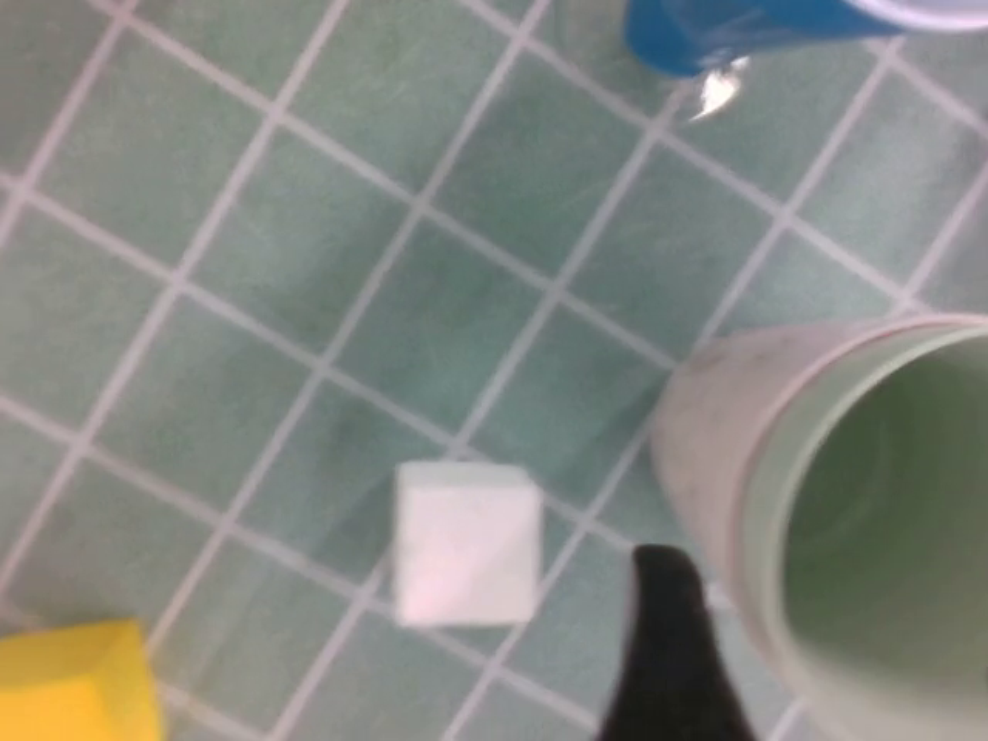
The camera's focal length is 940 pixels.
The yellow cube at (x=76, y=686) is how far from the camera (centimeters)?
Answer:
20.9 cm
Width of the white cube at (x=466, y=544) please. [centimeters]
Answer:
3.5 cm
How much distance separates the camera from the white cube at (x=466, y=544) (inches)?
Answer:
8.8 in
